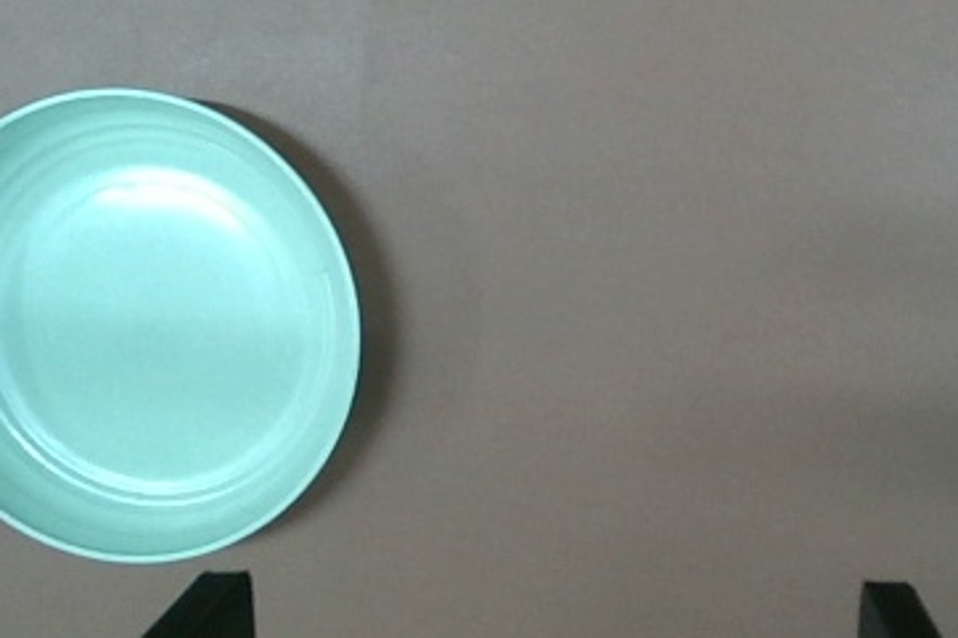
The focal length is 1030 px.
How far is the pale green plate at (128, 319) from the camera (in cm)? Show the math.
True size ≈ 19.7 cm
Edge pixels: (127, 91), (127, 559)
Apparent size = 559 - 91 = 468 px
Depth = focal length × true size / apparent size = 1030 × 19.7 / 468 = 43.4 cm
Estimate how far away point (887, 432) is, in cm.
43.5
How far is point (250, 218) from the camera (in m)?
0.435
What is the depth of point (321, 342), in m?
0.433
